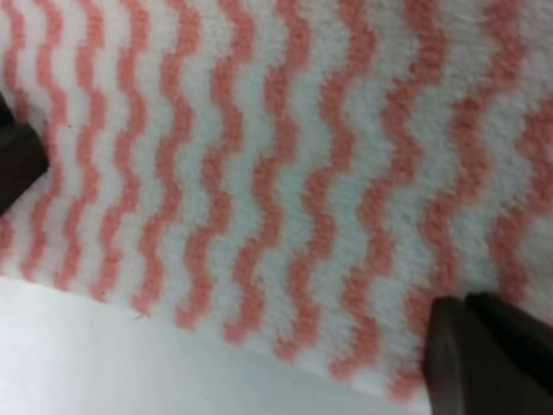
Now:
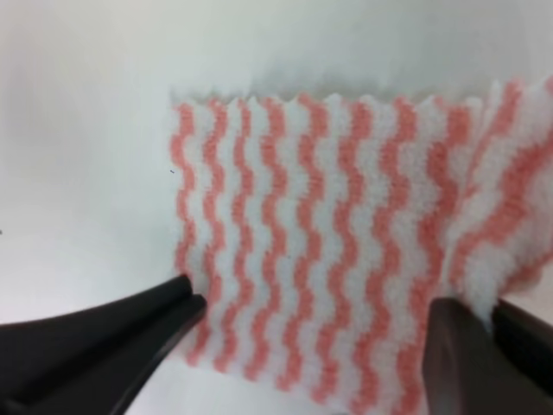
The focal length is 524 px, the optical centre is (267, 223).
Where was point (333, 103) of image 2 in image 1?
out of view
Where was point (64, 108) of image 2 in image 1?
out of view
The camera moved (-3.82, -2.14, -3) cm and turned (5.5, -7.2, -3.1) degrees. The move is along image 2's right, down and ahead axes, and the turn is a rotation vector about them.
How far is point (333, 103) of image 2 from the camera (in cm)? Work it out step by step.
In image 1: out of view, so can't triangulate
Depth by eye ≈ 15.2 cm
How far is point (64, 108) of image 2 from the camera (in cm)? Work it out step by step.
In image 1: out of view, so can't triangulate
Depth by eye ≈ 22.7 cm
